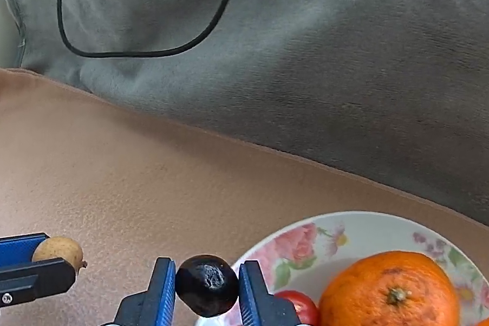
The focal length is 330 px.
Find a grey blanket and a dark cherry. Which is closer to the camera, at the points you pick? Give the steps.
Grey blanket: at (395, 49), depth ≈ 13.7 cm
Dark cherry: at (205, 284), depth ≈ 11.0 cm
Comparison: 11.0 < 13.7
Closer to the camera: dark cherry
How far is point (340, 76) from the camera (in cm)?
16.4
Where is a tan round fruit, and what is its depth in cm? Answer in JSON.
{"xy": [58, 247], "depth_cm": 16.1}
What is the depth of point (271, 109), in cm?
20.7
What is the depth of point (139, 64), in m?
0.27
